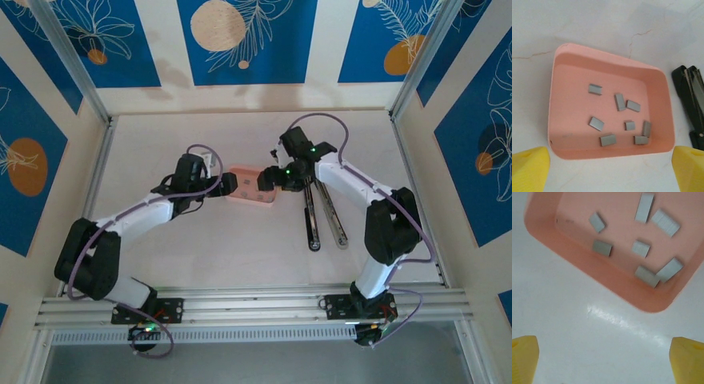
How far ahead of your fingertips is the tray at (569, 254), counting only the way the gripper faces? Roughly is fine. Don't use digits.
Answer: Five inches.
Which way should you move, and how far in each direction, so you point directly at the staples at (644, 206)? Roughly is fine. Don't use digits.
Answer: Two inches right; two inches up.
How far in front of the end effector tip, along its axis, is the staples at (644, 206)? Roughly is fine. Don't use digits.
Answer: Five inches.
